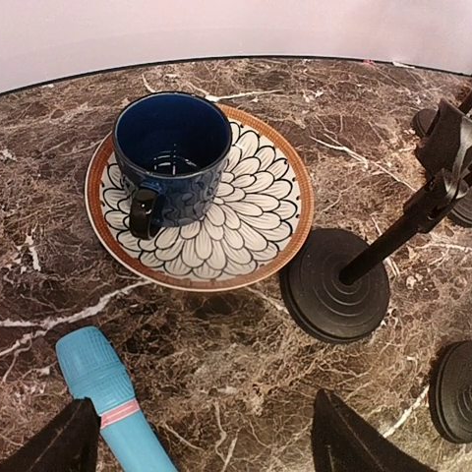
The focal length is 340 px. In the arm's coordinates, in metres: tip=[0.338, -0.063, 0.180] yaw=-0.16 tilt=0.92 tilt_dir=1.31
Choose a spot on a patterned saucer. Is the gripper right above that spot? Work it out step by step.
Patterned saucer: pixel (255, 228)
Where the gripper would land: (179, 409)
Error right in the picture: about 0.069 m
Error up in the picture: about 0.156 m
Picture right, in the arm's axes = (cos(yaw), sin(yaw)) = (cos(-0.16), sin(-0.16)) = (0.987, -0.159)
Picture up, in the arm's axes = (-sin(yaw), cos(yaw)) = (0.159, 0.987)
Move = error right * picture right + error up * picture up = 0.069 * (0.987, -0.159) + 0.156 * (0.159, 0.987) = (0.093, 0.143) m
New position = tip + move = (0.338, -0.063) + (0.093, 0.143) = (0.431, 0.080) m
Length of the move = sqrt(0.093^2 + 0.143^2) = 0.171 m
Lined up (within 0.02 m)? 0.171 >= 0.02, so no
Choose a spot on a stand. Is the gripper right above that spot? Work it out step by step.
Stand: pixel (466, 390)
Where the gripper would land: (179, 409)
Error right in the picture: about 0.284 m
Error up in the picture: about -0.022 m (measured parallel to the ground, though from here the point appears above the landing spot)
Picture right, in the arm's axes = (cos(yaw), sin(yaw)) = (cos(-0.16), sin(-0.16)) = (0.987, -0.159)
Picture up, in the arm's axes = (-sin(yaw), cos(yaw)) = (0.159, 0.987)
Move = error right * picture right + error up * picture up = 0.284 * (0.987, -0.159) + (-0.022) * (0.159, 0.987) = (0.277, -0.067) m
New position = tip + move = (0.338, -0.063) + (0.277, -0.067) = (0.615, -0.130) m
Length of the move = sqrt(0.277^2 + (-0.067)^2) = 0.285 m
Lined up (within 0.02 m)? 0.285 >= 0.02, so no
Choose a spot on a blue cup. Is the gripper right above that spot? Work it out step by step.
Blue cup: pixel (171, 138)
Where the gripper would land: (179, 409)
Error right in the picture: about -0.011 m
Error up in the picture: about 0.218 m
Picture right, in the arm's axes = (cos(yaw), sin(yaw)) = (cos(-0.16), sin(-0.16)) = (0.987, -0.159)
Picture up, in the arm's axes = (-sin(yaw), cos(yaw)) = (0.159, 0.987)
Move = error right * picture right + error up * picture up = -0.011 * (0.987, -0.159) + 0.218 * (0.159, 0.987) = (0.024, 0.217) m
New position = tip + move = (0.338, -0.063) + (0.024, 0.217) = (0.362, 0.154) m
Length of the move = sqrt(0.024^2 + 0.217^2) = 0.218 m
Lined up (within 0.02 m)? 0.218 >= 0.02, so no
